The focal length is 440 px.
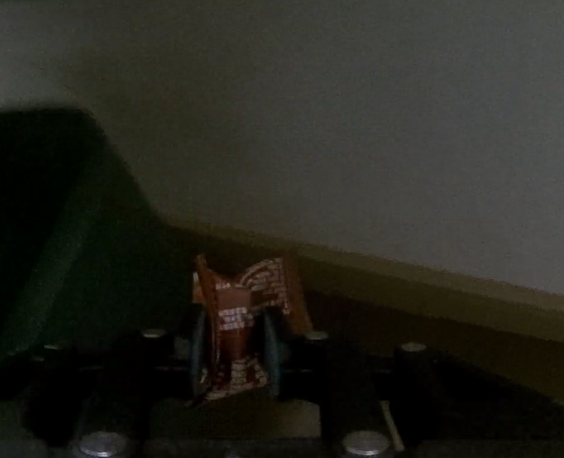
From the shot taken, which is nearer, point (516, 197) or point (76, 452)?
point (76, 452)

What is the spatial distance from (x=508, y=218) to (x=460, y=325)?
17.7 cm

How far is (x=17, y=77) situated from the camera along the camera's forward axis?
0.969 feet

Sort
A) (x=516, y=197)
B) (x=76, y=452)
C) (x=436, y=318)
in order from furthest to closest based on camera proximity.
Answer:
1. (x=436, y=318)
2. (x=516, y=197)
3. (x=76, y=452)

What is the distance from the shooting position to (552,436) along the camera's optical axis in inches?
2.21

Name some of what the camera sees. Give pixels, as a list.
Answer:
- board (366, 127)
- brown printed wrapper (240, 312)

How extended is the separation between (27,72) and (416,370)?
334 mm

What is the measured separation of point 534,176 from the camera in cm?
21.5

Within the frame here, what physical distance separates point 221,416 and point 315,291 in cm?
15.6

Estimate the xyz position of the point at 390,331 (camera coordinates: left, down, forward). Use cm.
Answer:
(-10.5, 9.8, 40.9)

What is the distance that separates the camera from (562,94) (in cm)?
16.4

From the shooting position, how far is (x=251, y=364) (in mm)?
126

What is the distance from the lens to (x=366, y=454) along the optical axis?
0.184ft

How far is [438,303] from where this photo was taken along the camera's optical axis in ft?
1.248

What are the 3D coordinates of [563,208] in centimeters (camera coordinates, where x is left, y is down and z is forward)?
(-16.7, -1.0, 22.4)

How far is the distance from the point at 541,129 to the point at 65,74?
0.302 m

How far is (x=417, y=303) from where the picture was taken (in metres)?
0.394

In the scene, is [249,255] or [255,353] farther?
[249,255]
